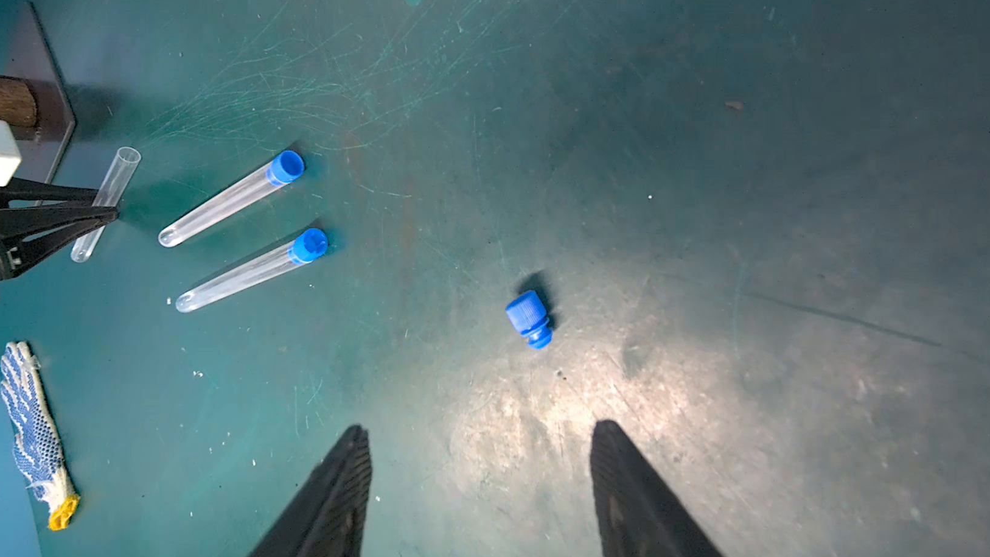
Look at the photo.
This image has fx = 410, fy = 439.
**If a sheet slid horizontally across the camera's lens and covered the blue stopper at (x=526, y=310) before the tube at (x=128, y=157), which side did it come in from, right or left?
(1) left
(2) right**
2

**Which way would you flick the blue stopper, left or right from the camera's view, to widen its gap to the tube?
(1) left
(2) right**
2

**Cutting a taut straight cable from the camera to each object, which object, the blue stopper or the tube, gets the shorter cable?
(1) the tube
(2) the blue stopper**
2

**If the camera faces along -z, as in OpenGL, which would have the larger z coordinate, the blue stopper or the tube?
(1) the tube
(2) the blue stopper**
2

